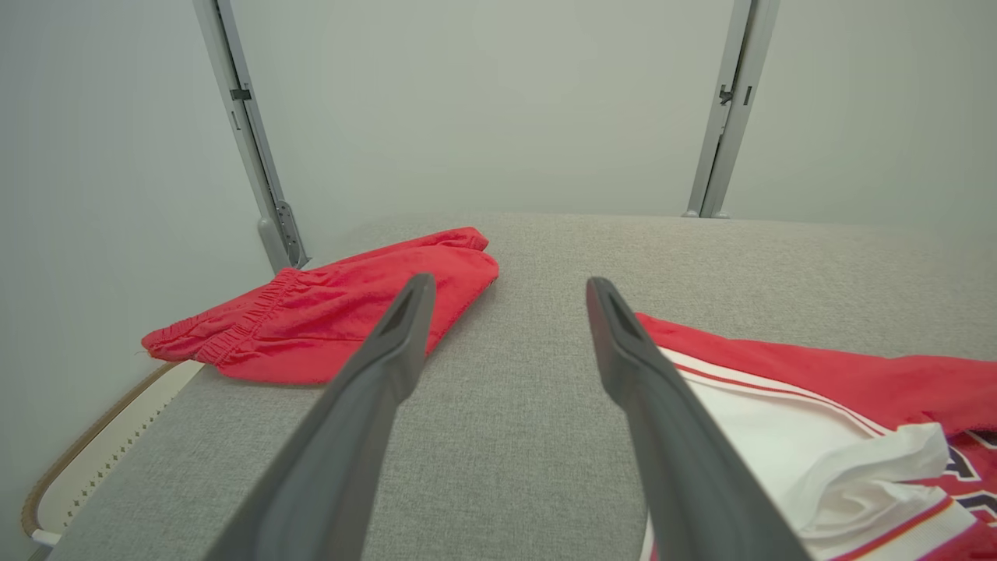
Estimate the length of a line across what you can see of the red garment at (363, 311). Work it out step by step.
Actual size ≈ 28.1 cm
Endpoints: (162, 359), (491, 281)
Size in pixels = √((491 − 162)² + (359 − 281)²) = 338 px
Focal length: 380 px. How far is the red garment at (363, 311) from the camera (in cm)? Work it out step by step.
Distance = focal length × actual size ÷ size in pixels = 380 × 28.1 ÷ 338 = 31.6 cm
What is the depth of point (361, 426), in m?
0.066
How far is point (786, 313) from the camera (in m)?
0.310
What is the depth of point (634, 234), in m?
0.446
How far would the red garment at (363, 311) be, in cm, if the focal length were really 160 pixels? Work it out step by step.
Distance = focal length × actual size ÷ size in pixels = 160 × 28.1 ÷ 338 = 13.3 cm
